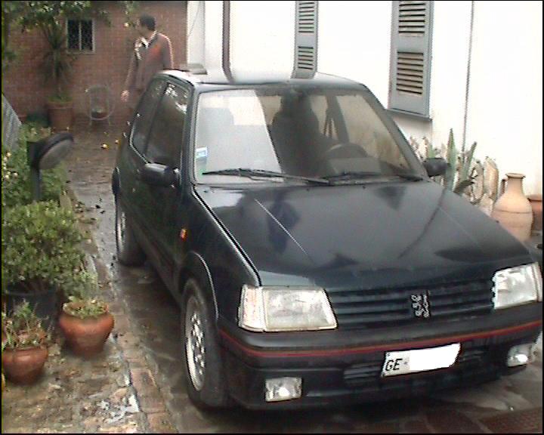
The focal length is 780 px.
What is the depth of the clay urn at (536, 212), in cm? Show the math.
Endpoints: (534, 194), (535, 230)
Real span ~ 31.7 cm
Span in the image = sqrt((535 - 534)**2 + (230 - 194)**2) = 36 px
Depth = focal length * real span / span in the image = 780 * 31.7 / 36 = 686.8 cm
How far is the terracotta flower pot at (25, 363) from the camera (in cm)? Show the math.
Endpoints: (2, 360), (47, 360)
Real span ~ 24.8 cm
Span in the image = 47 - 2 = 45 px
Depth = focal length * real span / span in the image = 780 * 24.8 / 45 = 429.9 cm
